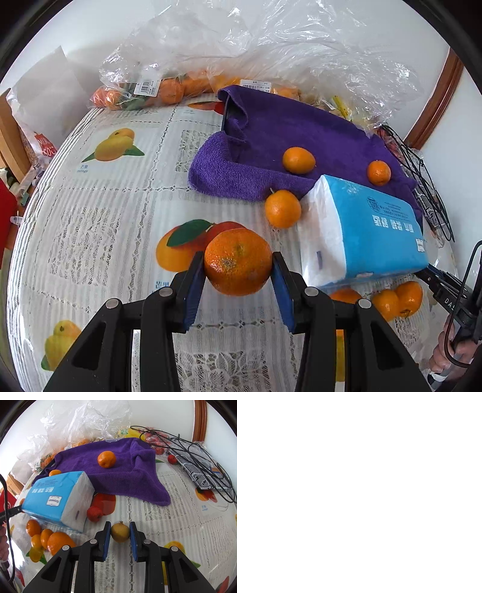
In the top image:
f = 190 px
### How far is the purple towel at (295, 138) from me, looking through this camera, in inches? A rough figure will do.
10 in

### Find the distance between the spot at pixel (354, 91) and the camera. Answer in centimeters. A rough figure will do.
23 cm

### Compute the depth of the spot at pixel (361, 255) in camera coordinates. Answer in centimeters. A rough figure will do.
10 cm

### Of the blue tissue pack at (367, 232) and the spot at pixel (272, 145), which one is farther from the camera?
the spot at pixel (272, 145)

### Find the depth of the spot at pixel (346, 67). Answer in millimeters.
203 mm

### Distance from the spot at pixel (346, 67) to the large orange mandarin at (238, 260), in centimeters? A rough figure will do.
34 cm

